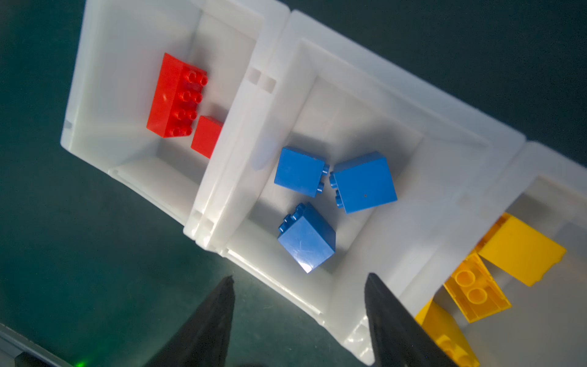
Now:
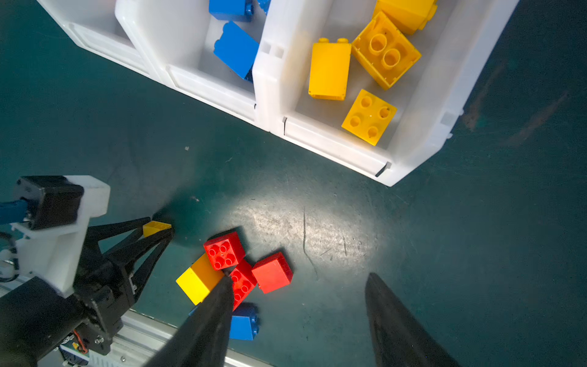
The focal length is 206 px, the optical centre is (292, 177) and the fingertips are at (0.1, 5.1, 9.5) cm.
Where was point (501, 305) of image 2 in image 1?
out of view
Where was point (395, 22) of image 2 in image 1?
[488, 267]
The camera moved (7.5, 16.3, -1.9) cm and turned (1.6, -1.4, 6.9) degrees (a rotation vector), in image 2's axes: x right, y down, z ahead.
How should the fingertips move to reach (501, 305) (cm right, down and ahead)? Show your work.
In image 1: out of view, so can't triangulate
Estimated depth ≈ 20.7 cm
Right of the camera ≈ 21.1 cm
Down from the camera ≈ 12.1 cm
From the fingertips = (right, down, depth) − fingertips = (21.1, 12.1, 20.7) − (0.1, 5.1, 9.5) = (21.0, 7.0, 11.2) cm
If I closed now, would that point be between the fingertips? no
